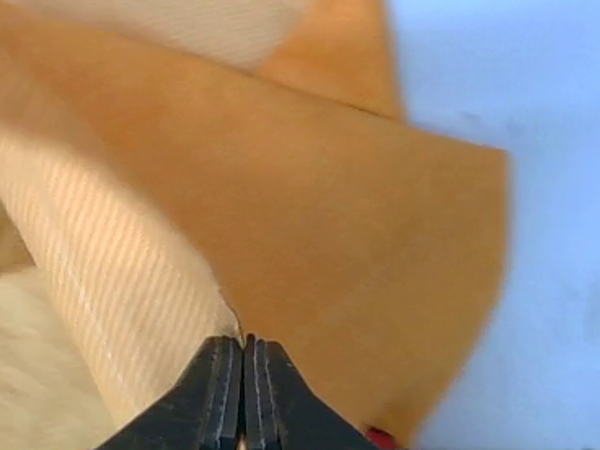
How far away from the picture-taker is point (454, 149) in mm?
247

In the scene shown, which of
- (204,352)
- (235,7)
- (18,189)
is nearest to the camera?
(204,352)

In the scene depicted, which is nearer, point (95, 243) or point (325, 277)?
point (95, 243)

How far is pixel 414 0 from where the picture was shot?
0.24m

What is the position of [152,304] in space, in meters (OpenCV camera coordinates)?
(-0.035, 0.019, 0.151)

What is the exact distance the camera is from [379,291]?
0.788 feet

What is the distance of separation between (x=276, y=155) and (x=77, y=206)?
3.69 inches

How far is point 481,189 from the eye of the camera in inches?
9.84

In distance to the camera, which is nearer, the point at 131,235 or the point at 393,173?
the point at 131,235

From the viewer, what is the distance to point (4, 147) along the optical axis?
174 millimetres

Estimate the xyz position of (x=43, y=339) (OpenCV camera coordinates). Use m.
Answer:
(-0.089, 0.040, 0.214)

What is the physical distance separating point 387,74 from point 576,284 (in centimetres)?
11.1

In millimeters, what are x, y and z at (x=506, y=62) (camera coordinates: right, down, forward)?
(75, -59, 245)

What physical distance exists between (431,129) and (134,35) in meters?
0.12

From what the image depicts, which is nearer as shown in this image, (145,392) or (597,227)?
(145,392)

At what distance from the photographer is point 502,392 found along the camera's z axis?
263 mm

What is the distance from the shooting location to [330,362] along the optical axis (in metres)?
0.23

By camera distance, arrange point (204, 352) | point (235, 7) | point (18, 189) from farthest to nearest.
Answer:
point (235, 7) → point (18, 189) → point (204, 352)

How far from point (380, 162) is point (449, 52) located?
1.82 inches

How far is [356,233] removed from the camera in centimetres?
24.1

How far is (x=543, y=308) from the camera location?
25.9 centimetres

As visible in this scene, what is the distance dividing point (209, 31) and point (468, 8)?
0.10m

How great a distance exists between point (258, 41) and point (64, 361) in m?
0.14
